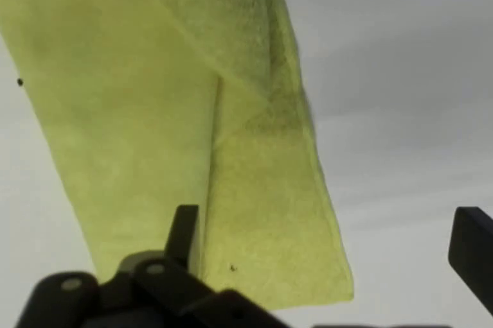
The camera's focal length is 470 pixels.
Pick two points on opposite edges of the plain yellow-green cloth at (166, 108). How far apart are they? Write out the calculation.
Physical size ≈ 15.0 cm
Edge pixels: (46, 137), (299, 77)
Size in the image = √((299 - 46)² + (137 - 77)²) = 260 px
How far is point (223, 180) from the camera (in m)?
0.289
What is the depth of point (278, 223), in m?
0.309
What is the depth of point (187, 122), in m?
0.267
